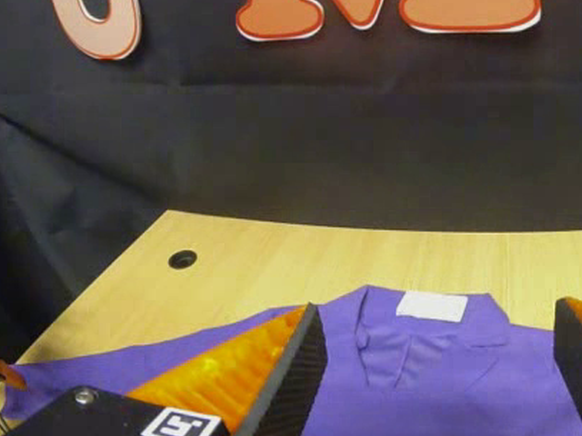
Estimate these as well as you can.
Quick one: depth of the point at <262, 376>, in inches?
4.9 inches
Seen from the camera, which is farther off, the point at <308, 186> or the purple garment seen at <432, 435>?
The point at <308, 186>
Next: the point at <328, 238> or the point at <155, 57>, which is closer to the camera?
The point at <155, 57>
Find the distance between the point at <359, 190> and the camera. Use inches.
27.6 inches
In this image, which is closer: the point at <39, 89> or the point at <107, 43>?
The point at <107, 43>
